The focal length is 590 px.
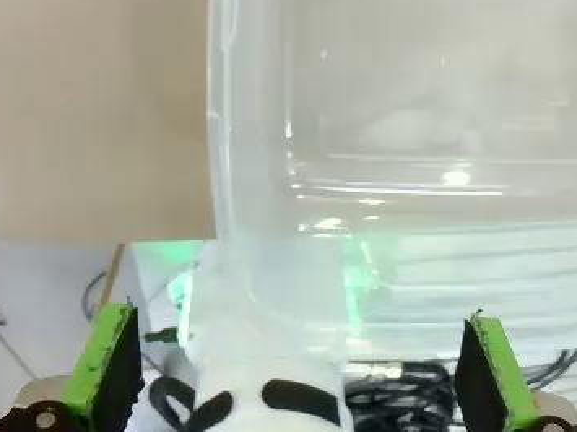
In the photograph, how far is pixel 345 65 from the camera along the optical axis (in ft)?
0.955

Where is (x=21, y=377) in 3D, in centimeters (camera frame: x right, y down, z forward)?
(-88.5, 55.2, 179.0)

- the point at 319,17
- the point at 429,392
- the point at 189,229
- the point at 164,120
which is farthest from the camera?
the point at 429,392

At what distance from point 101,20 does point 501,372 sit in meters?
0.246

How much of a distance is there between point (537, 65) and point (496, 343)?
8.54 inches

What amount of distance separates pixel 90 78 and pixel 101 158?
4.8 cm

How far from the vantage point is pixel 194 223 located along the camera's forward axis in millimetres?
345

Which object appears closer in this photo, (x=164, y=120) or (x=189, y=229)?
(x=164, y=120)

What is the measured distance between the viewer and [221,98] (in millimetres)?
294

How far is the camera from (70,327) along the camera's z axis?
5.405ft

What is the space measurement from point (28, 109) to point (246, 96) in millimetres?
121

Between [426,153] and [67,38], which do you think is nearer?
[67,38]

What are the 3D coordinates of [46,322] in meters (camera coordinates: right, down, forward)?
(-0.716, 0.324, 1.638)

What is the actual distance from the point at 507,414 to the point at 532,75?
0.784 ft

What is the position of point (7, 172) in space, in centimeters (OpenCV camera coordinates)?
(-16.6, -2.4, 32.1)

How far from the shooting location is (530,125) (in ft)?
1.026

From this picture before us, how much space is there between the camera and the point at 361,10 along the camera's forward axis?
0.274m

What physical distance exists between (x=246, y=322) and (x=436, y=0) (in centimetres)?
26.8

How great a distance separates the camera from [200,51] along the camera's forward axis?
0.934 ft

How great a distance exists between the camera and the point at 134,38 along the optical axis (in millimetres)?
279

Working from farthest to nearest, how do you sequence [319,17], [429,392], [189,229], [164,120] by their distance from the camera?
[429,392] > [189,229] > [164,120] > [319,17]

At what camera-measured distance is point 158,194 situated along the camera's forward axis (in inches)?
13.07

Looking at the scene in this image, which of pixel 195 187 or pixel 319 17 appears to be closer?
pixel 319 17
